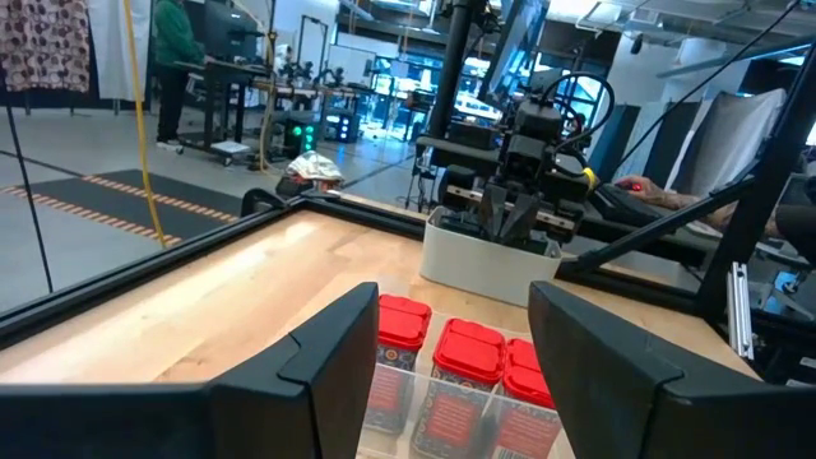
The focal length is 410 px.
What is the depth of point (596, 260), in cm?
71.0
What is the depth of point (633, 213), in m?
0.96
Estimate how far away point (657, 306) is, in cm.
69.6
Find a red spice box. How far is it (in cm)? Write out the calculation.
Pixel: (468, 355)
Opposite edges: (430, 384), (487, 398)
Span in the image = √((487 - 430)² + (398 - 384)²) = 59 px
Actual span ≈ 3.8 cm
Distance from the camera = focal length · actual span / span in the image = 410 · 3.8 / 59 = 26.4 cm
